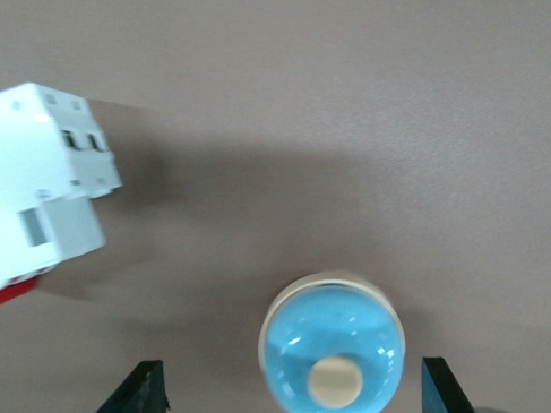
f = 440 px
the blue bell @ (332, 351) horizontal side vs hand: Right.
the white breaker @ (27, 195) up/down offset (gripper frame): Up by 64 mm.
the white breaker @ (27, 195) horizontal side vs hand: Left.
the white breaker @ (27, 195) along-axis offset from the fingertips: 6 mm.
